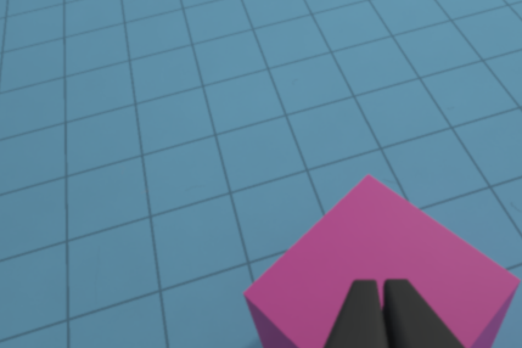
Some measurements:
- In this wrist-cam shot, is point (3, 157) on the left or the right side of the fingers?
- left
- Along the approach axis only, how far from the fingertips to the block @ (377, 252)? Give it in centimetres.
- about 2.2 centimetres
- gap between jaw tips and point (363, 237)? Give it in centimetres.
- about 2.5 centimetres
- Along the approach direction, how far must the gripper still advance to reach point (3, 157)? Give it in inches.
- about 3.7 inches
